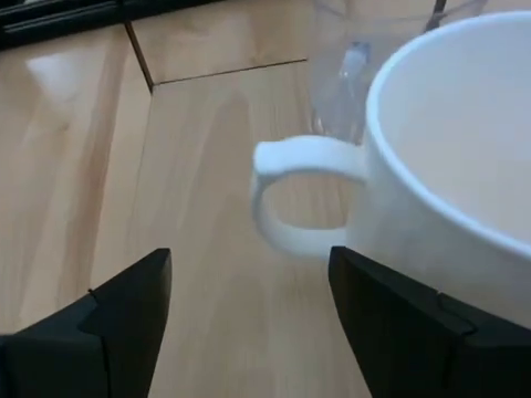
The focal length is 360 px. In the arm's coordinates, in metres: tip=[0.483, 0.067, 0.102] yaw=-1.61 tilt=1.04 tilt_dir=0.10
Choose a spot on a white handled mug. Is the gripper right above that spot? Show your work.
White handled mug: at (458, 164)
Going straight down, the gripper lands at: (268, 324)
Offset right in the image ≈ 0.072 m
Offset up in the image ≈ 0.030 m
Image right, in the arm's axes = (cos(yaw), sin(yaw)) = (cos(-1.61), sin(-1.61)) = (-0.039, -0.999)
Image up, in the arm's axes = (-sin(yaw), cos(yaw)) = (0.999, -0.039)
Move = offset right · image right + offset up · image up = 0.072 · (-0.039, -0.999) + 0.030 · (0.999, -0.039) = (0.027, -0.073) m
New position = tip + move = (0.483, 0.067) + (0.027, -0.073) = (0.510, -0.006) m
Length of the move = √(0.027² + (-0.073)²) = 0.078 m
Lined up (within 0.02 m)? 0.078 ≥ 0.02, so no
